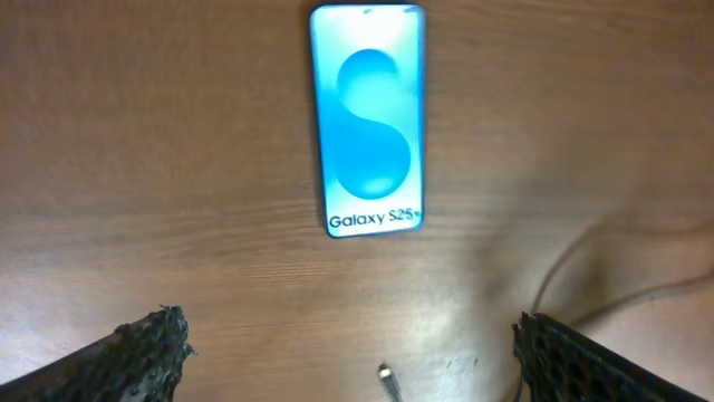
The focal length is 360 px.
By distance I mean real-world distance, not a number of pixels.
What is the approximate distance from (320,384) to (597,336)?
28.0 cm

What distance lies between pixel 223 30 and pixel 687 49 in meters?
0.36

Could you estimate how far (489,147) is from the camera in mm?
285

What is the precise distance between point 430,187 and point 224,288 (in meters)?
0.17

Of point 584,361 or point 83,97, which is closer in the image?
point 584,361

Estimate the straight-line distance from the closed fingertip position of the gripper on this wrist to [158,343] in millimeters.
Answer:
47

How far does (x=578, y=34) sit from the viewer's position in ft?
0.90

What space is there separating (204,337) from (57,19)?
231 mm

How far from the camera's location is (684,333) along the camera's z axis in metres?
0.39

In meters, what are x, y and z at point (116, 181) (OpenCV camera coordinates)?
(-0.160, -0.014, 0.239)

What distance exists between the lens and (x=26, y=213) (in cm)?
23.4

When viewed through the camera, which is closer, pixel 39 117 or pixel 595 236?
pixel 39 117

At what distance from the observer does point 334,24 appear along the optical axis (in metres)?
0.23

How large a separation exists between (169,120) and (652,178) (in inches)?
15.80

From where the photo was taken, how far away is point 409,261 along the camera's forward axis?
0.30 metres

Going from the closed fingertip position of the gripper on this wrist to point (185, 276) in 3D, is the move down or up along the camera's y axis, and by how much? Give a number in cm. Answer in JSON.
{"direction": "down", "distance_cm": 2.1}

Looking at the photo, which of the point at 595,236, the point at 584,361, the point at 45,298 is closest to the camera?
the point at 584,361

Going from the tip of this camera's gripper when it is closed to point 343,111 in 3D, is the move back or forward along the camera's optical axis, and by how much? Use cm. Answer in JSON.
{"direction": "forward", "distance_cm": 15.3}

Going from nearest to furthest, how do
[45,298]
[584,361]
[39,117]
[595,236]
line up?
[584,361] → [39,117] → [45,298] → [595,236]

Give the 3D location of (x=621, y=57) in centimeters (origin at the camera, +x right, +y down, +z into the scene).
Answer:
(21.2, -11.6, 28.8)

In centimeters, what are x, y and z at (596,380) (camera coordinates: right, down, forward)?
(4.6, 3.4, 6.9)

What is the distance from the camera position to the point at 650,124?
30.9cm

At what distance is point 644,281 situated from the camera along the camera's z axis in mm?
356

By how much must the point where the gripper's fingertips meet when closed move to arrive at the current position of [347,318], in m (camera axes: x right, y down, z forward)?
(-0.007, 0.063, 0.205)

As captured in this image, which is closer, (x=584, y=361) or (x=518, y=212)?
(x=584, y=361)

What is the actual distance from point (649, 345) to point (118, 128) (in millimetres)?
527

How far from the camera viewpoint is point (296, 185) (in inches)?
10.36
